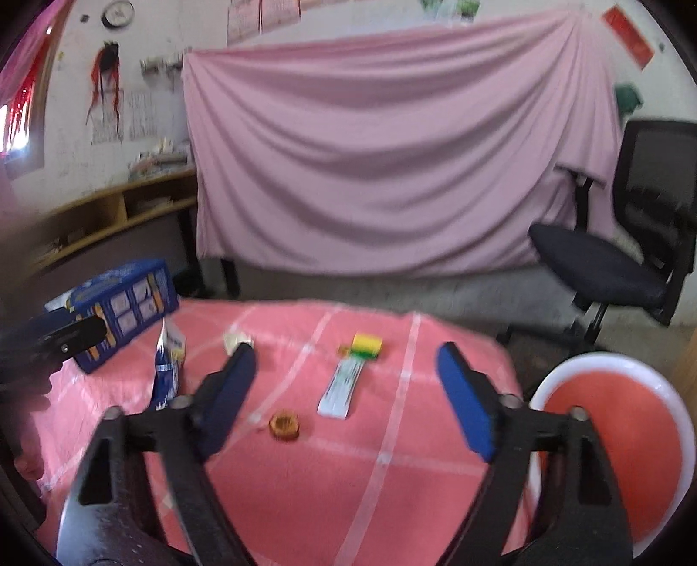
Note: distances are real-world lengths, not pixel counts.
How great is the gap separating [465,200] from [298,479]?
92.5cm

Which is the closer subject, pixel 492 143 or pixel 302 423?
pixel 302 423

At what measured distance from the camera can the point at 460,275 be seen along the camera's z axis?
1.014 metres

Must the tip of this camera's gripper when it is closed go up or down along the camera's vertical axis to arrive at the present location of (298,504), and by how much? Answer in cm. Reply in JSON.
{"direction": "down", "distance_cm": 9.3}

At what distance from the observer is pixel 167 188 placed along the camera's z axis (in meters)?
0.925

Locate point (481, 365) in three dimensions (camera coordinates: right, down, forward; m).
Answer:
(0.136, 0.087, 0.228)

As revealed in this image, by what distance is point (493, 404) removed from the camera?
0.066 metres

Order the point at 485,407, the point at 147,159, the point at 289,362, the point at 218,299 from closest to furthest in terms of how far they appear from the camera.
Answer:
the point at 485,407, the point at 289,362, the point at 147,159, the point at 218,299

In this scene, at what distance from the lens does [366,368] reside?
0.236m

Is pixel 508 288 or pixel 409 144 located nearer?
pixel 409 144

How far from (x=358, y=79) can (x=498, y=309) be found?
107.1cm

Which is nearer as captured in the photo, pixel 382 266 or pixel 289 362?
pixel 289 362

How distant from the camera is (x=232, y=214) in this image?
3.478 feet

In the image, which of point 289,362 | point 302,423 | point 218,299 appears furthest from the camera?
point 218,299

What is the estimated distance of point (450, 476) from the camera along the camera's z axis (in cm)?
12.2

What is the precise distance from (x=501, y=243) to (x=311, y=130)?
0.800 m

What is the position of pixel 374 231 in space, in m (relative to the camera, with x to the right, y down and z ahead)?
(0.111, -0.167, 0.963)

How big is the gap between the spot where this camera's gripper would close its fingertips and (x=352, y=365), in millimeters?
118

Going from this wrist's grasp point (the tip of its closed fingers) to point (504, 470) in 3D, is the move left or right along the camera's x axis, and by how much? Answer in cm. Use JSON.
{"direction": "right", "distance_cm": 3.7}

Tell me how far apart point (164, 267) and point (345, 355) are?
268mm

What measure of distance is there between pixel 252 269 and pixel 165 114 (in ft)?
3.335

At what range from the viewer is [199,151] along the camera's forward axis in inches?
37.44

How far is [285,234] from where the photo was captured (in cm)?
105.5

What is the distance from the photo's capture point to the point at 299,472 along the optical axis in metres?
0.133

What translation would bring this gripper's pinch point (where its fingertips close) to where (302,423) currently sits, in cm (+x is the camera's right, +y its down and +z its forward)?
(-3.1, 7.1, 4.6)

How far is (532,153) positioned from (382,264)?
0.709m

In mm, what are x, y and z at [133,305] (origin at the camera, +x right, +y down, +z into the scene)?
(-262, 35, 257)
